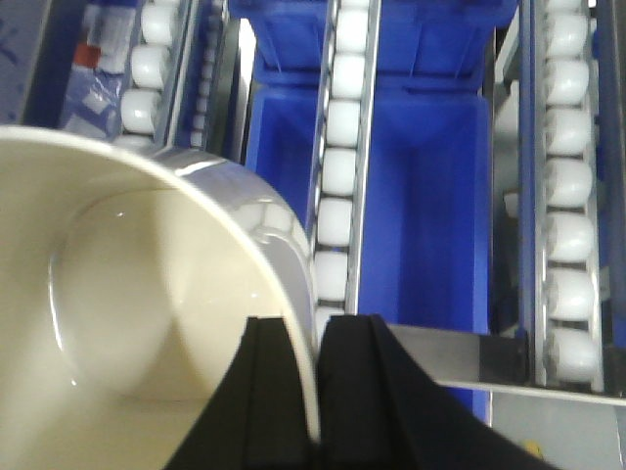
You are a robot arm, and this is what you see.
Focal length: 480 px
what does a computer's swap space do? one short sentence It gives the OS disk space to move memory pages to when RAM runs low.
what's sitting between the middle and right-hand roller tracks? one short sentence Blue bins are between the two roller tracks.
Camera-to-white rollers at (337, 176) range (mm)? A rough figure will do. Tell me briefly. About 336 mm from the camera.
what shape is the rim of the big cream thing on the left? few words round, curved rim
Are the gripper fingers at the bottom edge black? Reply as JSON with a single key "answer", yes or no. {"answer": "yes"}
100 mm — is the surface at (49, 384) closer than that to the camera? nope
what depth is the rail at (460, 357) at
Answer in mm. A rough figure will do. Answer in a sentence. I'd estimate 332 mm.
